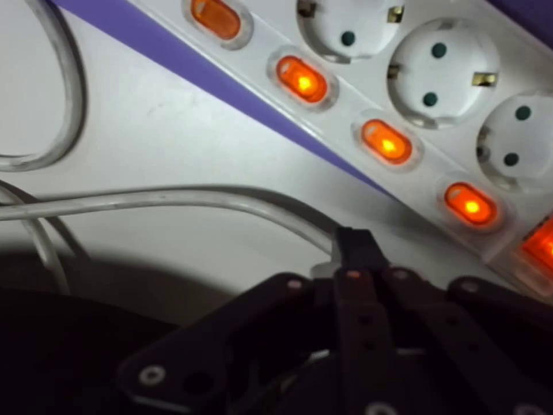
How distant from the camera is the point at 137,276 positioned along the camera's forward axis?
26.5 cm

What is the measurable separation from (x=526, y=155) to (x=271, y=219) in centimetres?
11.8

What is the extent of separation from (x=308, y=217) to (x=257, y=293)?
0.118 meters

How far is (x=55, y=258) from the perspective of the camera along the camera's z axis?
253 millimetres

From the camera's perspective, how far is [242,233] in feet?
0.787

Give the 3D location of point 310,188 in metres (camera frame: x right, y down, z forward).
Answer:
(0.018, -0.010, 0.224)

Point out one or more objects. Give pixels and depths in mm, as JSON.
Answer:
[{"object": "white adaptor", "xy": [333, 115], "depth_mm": 171}]

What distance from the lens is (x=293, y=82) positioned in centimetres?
17.0

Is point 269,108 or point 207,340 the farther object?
point 269,108

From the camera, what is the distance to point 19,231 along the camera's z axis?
0.887ft

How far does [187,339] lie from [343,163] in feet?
0.458

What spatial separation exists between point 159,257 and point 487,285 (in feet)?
0.621

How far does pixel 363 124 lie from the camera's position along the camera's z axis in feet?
0.558

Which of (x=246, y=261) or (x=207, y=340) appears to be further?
(x=246, y=261)

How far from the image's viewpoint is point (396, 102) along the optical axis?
0.551ft

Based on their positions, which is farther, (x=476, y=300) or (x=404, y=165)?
(x=404, y=165)

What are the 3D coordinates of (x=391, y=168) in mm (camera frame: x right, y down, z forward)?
(47, -16, 173)

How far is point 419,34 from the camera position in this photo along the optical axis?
6.30 inches
